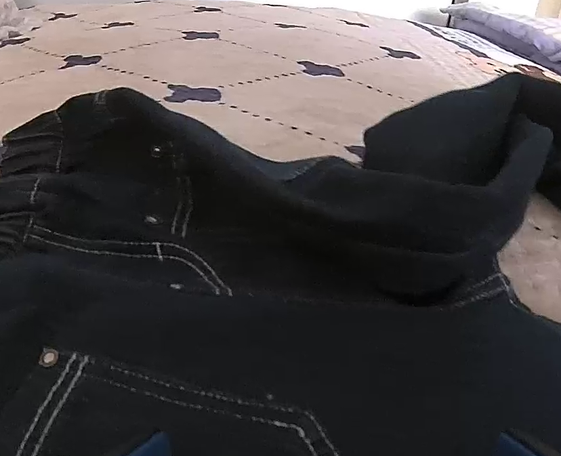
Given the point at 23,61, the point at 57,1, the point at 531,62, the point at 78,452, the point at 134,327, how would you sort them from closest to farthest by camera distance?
the point at 78,452 → the point at 134,327 → the point at 23,61 → the point at 531,62 → the point at 57,1

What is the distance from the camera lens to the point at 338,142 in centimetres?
40.5

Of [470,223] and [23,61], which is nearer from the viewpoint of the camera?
[470,223]

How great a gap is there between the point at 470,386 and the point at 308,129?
0.294 meters

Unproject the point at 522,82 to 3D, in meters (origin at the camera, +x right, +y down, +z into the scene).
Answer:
(0.151, -0.099, 0.291)

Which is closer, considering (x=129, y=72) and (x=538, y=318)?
(x=538, y=318)

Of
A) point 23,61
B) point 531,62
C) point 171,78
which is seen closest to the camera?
point 171,78

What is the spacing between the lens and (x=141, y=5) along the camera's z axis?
101.8 cm

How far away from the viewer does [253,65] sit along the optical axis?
1.964ft

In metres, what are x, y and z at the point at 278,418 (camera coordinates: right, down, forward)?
(-0.001, 0.062, 0.157)

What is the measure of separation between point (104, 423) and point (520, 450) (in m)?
0.124

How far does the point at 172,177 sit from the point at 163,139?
0.074ft

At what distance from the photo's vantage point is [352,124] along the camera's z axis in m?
0.453

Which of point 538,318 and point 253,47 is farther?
point 253,47

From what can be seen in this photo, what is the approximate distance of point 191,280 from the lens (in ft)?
0.695

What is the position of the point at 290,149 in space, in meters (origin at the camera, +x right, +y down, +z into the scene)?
(0.007, -0.060, 0.383)

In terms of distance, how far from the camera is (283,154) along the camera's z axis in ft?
1.221

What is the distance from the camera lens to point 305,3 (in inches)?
60.48

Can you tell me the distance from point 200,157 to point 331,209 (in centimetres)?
8.5

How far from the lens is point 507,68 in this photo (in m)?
0.812

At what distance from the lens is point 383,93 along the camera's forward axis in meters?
0.563

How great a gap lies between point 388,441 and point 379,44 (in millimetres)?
773

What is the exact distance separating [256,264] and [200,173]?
64 millimetres
